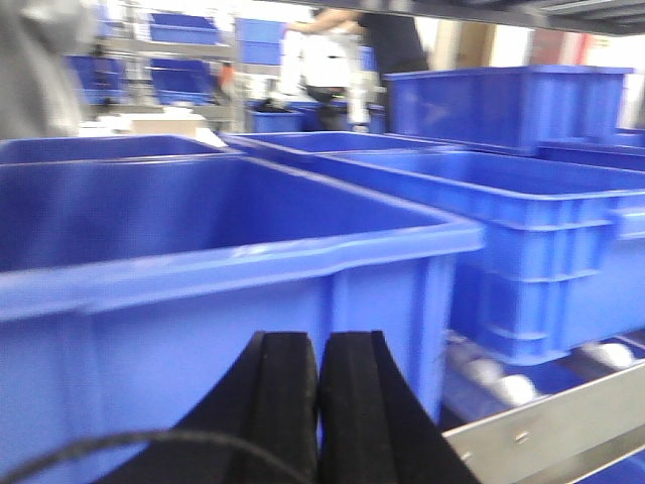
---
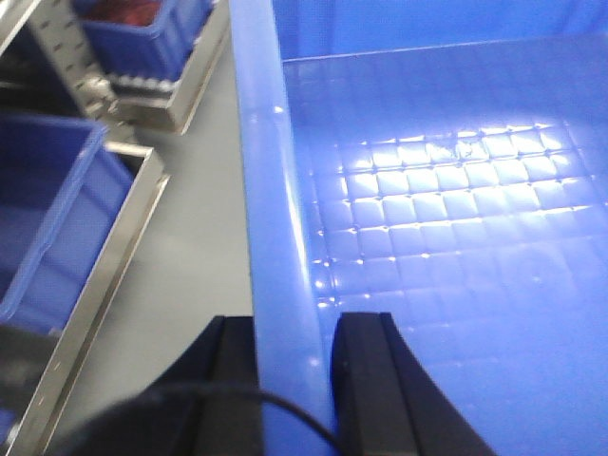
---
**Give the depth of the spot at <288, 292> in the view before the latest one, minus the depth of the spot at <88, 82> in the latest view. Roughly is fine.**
-76 centimetres.

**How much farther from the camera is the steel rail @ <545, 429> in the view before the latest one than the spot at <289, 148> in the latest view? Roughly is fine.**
29 centimetres.

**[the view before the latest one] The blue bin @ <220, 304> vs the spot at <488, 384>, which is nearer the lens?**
The blue bin @ <220, 304>.

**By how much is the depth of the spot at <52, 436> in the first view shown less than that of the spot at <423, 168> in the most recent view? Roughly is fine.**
7 centimetres.

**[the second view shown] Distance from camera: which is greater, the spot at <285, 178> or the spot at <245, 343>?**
The spot at <285, 178>.

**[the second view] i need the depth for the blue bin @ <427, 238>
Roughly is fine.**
29 centimetres.

